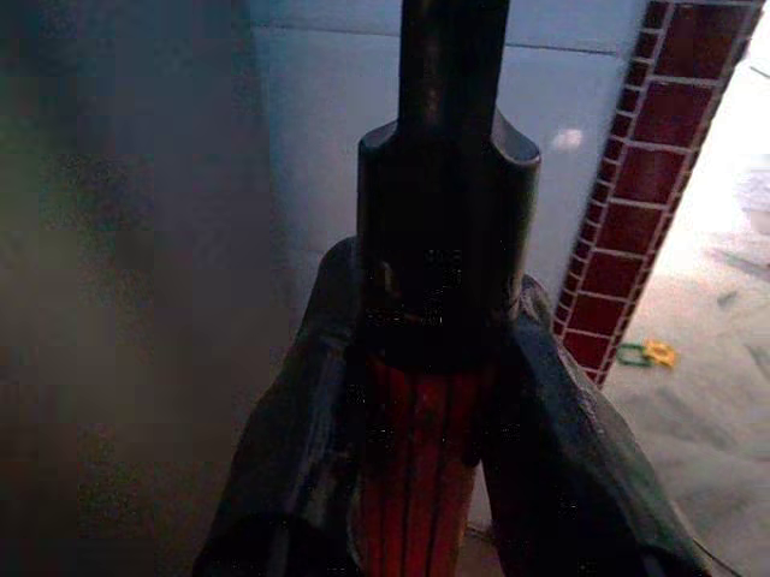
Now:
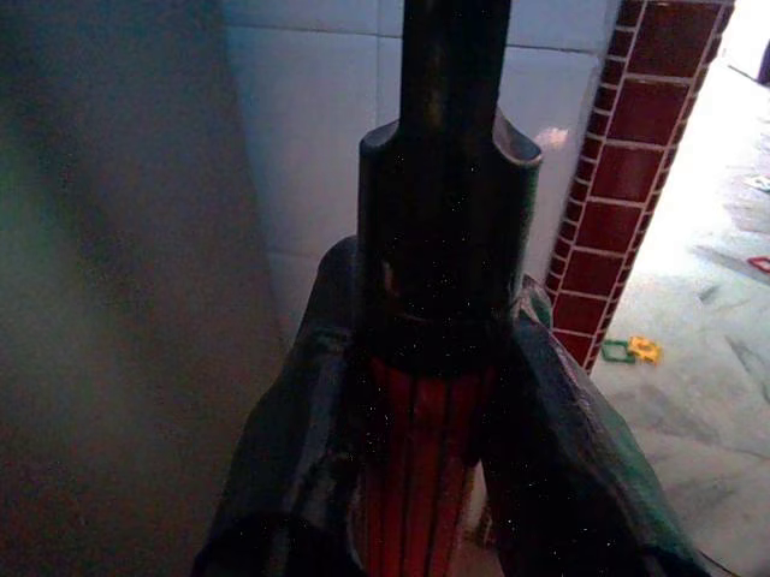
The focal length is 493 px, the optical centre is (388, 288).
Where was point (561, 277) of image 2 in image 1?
[580, 278]
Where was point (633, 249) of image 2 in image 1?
[654, 251]
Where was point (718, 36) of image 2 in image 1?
[748, 38]
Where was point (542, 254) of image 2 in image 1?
[560, 255]
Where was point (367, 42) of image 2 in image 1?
[391, 42]
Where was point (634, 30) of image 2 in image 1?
[660, 32]
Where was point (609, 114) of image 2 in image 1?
[632, 116]
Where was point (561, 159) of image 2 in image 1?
[582, 160]
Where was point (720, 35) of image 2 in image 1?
[749, 37]
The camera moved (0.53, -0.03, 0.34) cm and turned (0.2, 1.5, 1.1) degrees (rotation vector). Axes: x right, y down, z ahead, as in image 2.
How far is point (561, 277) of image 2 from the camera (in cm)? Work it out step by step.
Same point in image 1: (580, 278)
Lens distortion: small
With the camera's turn undone = (580, 278) rotated by (-0.2, -1.5, -1.1) degrees = (565, 276)
Shift in x = 565 − 561 = 4 px, too small to triangulate
Estimated depth ≈ 43.4 cm
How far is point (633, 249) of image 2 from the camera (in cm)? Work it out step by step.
Same point in image 1: (654, 251)
Lens distortion: small
With the camera's turn undone = (654, 251) rotated by (-0.2, -1.5, -1.1) degrees = (637, 248)
Shift in x = 637 − 633 = 4 px, too small to triangulate
Estimated depth ≈ 40.0 cm
